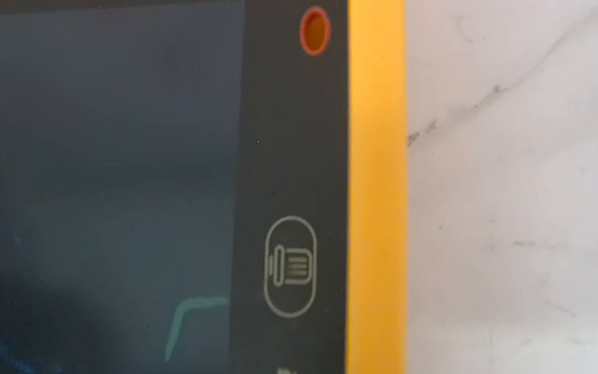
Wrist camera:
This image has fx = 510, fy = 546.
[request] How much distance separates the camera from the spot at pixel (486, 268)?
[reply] 0.131 m.
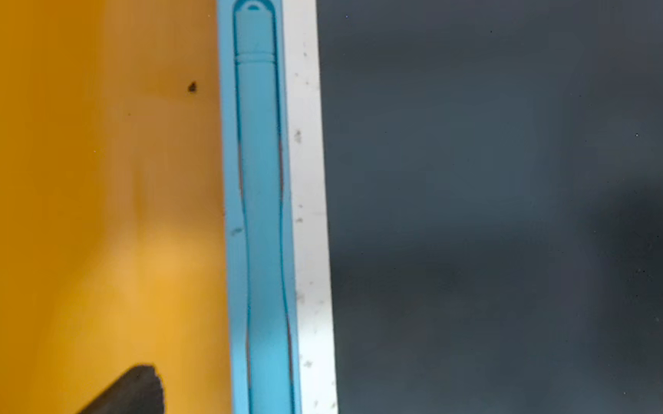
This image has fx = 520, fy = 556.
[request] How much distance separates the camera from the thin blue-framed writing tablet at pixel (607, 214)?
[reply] 0.146 m.
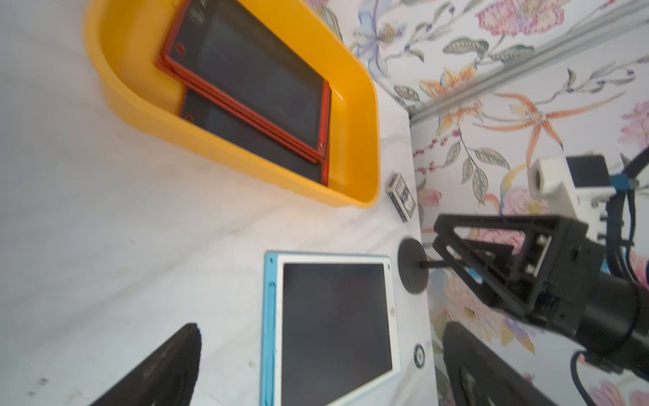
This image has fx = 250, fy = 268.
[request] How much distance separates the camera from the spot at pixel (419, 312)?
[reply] 0.543 m.
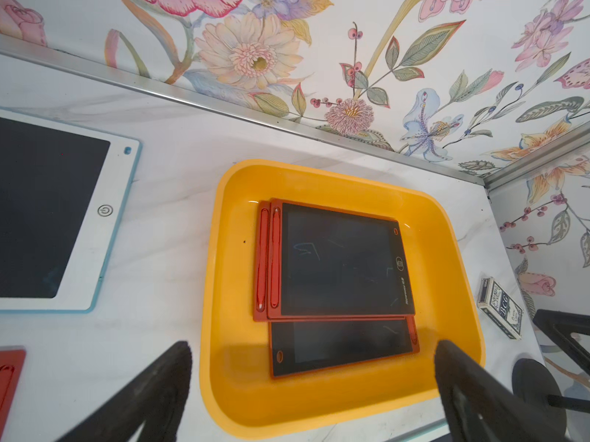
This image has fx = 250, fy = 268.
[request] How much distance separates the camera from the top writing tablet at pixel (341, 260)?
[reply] 0.339 m.
